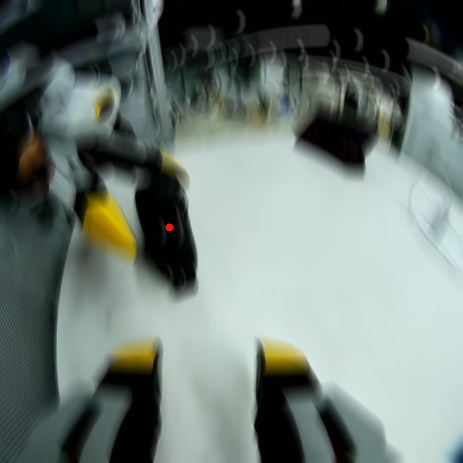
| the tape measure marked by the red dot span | 114 mm |
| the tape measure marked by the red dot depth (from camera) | 184 mm |
